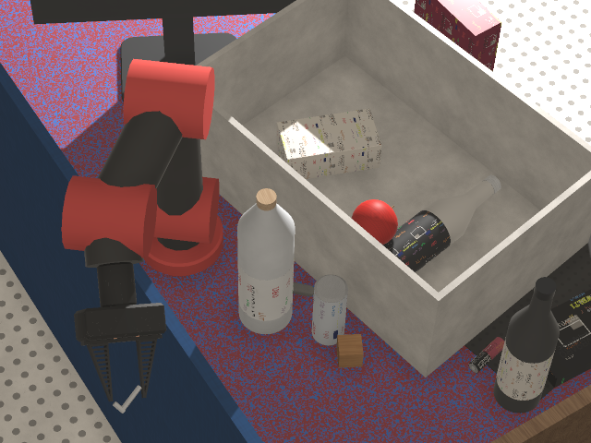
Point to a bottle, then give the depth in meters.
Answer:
(265, 265), 2.330 meters

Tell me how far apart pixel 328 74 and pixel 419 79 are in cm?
20.1

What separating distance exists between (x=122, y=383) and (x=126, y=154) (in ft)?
2.402

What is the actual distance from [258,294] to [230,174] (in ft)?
0.883

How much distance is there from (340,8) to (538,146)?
457mm

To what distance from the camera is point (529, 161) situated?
8.493 feet

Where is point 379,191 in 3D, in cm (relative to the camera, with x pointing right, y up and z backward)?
(14.8, 5.2, -266.3)

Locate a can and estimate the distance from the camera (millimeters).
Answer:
(329, 309), 2386 millimeters

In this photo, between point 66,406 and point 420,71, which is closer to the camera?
point 420,71

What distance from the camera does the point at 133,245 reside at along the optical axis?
2.193m

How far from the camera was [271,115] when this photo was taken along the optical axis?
9.062ft

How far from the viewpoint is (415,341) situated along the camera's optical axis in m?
2.397

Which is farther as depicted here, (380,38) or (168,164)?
(380,38)

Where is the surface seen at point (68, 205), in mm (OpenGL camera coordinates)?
(-325, 23, -2185)

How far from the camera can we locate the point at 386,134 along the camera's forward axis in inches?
107.92

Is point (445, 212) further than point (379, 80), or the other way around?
point (379, 80)

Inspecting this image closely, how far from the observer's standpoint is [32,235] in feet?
9.745

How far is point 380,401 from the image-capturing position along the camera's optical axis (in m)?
2.416

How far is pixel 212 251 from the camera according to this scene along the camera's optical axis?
254.3cm
